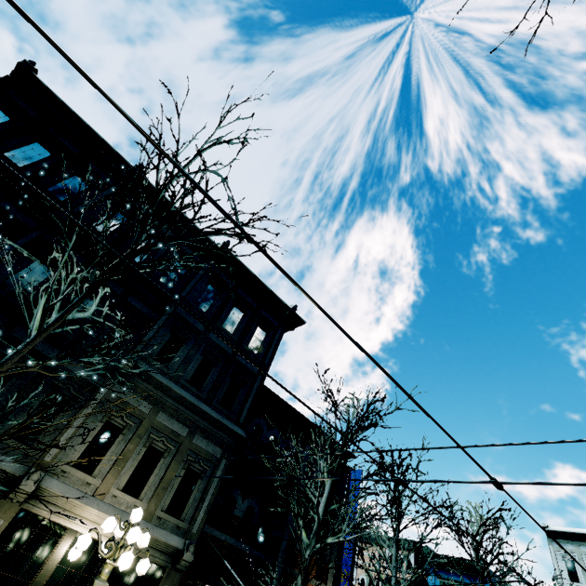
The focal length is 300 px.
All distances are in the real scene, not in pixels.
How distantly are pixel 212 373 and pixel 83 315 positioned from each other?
240 inches

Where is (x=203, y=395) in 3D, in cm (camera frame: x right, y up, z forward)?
(-355, -408, 1183)

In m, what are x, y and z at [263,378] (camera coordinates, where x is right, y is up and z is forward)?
(-1.37, -4.02, 14.04)

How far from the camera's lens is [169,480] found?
9.83m

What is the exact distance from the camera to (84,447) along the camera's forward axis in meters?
8.80

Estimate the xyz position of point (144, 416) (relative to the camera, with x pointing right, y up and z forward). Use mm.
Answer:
(-4989, -4158, 10050)

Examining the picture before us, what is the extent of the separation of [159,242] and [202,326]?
6.62m

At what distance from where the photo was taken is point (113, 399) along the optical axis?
965 centimetres

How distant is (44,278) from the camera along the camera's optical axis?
10.0m

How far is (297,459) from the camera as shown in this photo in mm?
14081

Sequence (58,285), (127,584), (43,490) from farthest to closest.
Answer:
(58,285), (127,584), (43,490)

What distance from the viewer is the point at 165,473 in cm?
987

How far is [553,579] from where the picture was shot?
2112 centimetres

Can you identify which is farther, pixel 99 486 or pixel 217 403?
pixel 217 403

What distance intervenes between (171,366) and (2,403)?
15.3 feet

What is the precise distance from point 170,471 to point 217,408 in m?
2.66

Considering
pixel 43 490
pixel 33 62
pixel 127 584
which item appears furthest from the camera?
pixel 33 62

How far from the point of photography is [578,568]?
23302 mm

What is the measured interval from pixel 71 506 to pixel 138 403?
2989 mm

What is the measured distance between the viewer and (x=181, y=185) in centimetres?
638

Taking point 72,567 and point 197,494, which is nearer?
point 72,567

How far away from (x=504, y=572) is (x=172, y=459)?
1438 cm

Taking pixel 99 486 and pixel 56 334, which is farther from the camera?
pixel 56 334
